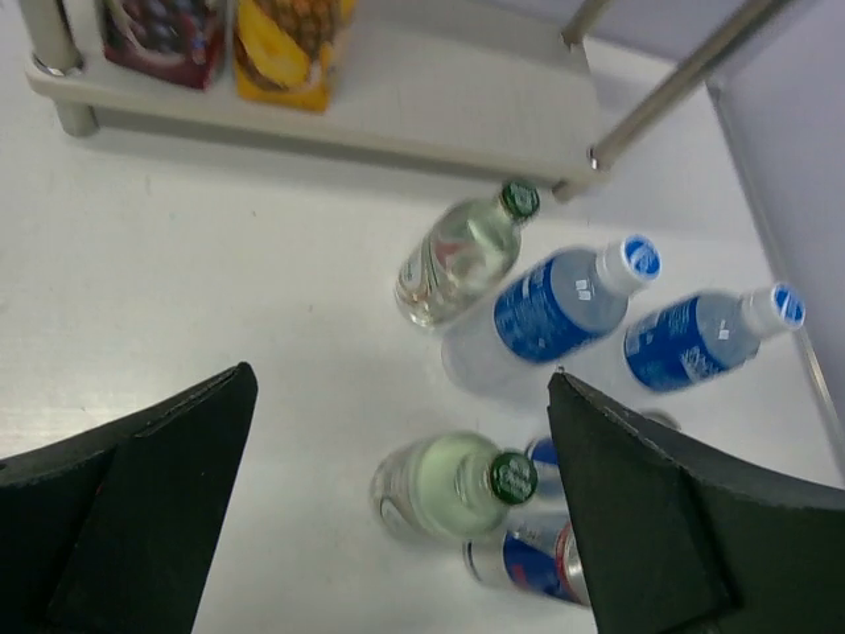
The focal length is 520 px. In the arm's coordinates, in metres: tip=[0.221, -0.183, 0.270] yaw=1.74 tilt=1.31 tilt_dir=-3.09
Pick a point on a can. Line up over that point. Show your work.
Can: pixel (535, 560)
Spot straight below the gripper: (268, 473)
Gap right in the picture ≈ 0.150 m
Gap up in the picture ≈ -0.053 m
Picture right, in the arm's axes = (cos(yaw), sin(yaw)) = (cos(1.74), sin(1.74)) = (-0.168, 0.986)
Picture up, in the arm's axes = (-sin(yaw), cos(yaw)) = (-0.986, -0.168)
Move = gap right · picture right + gap up · picture up = 0.150 · (-0.168, 0.986) + (-0.053) · (-0.986, -0.168) = (0.027, 0.157) m
Goal = tip + move = (0.221, -0.183) + (0.027, 0.157) = (0.248, -0.026) m
Length of the move = √(0.027² + 0.157²) = 0.159 m
Lined up before moving (within 0.02 m)? 0.159 ≥ 0.02, so no
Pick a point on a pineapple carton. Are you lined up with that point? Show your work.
Pineapple carton: pixel (288, 40)
Spot straight below the gripper: (268, 473)
Gap right in the picture ≈ -0.039 m, after correcting for the viewing angle (in raw pixels, the point is right of the landing spot)
Gap up in the picture ≈ 0.259 m
Picture right, in the arm's axes = (cos(yaw), sin(yaw)) = (cos(1.74), sin(1.74)) = (-0.168, 0.986)
Picture up, in the arm's axes = (-sin(yaw), cos(yaw)) = (-0.986, -0.168)
Move = gap right · picture right + gap up · picture up = -0.039 · (-0.168, 0.986) + 0.259 · (-0.986, -0.168) = (-0.249, -0.082) m
Goal = tip + move = (0.221, -0.183) + (-0.249, -0.082) = (-0.028, -0.265) m
Length of the move = √((-0.249)² + (-0.082)²) = 0.262 m
Lined up (within 0.02 m)? 0.262 ≥ 0.02, so no
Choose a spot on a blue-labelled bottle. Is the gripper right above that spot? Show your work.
Blue-labelled bottle: pixel (705, 336)
Spot straight below the gripper: (268, 473)
Gap right in the picture ≈ 0.251 m
Gap up in the picture ≈ 0.085 m
Picture right, in the arm's axes = (cos(yaw), sin(yaw)) = (cos(1.74), sin(1.74)) = (-0.168, 0.986)
Picture up, in the arm's axes = (-sin(yaw), cos(yaw)) = (-0.986, -0.168)
Move = gap right · picture right + gap up · picture up = 0.251 · (-0.168, 0.986) + 0.085 · (-0.986, -0.168) = (-0.126, 0.233) m
Goal = tip + move = (0.221, -0.183) + (-0.126, 0.233) = (0.095, 0.050) m
Length of the move = √((-0.126)² + 0.233²) = 0.265 m
Lined up (within 0.02 m)? 0.265 ≥ 0.02, so no
